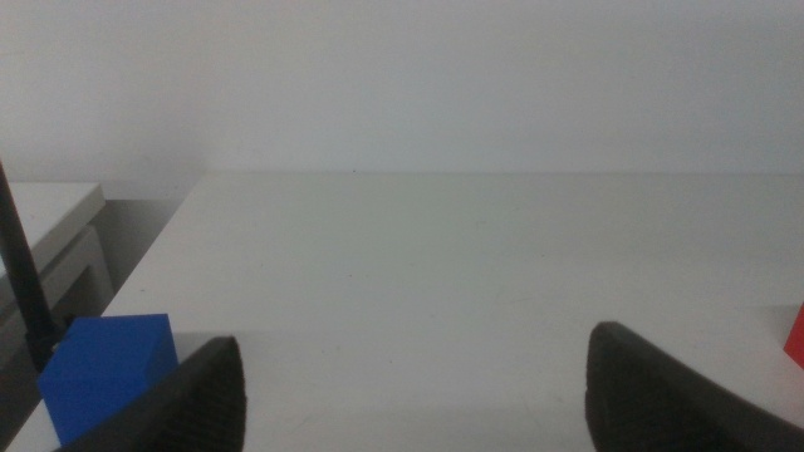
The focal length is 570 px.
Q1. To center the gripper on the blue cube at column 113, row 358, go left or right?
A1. left

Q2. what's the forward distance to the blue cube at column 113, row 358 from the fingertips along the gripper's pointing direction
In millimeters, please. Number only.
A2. 157

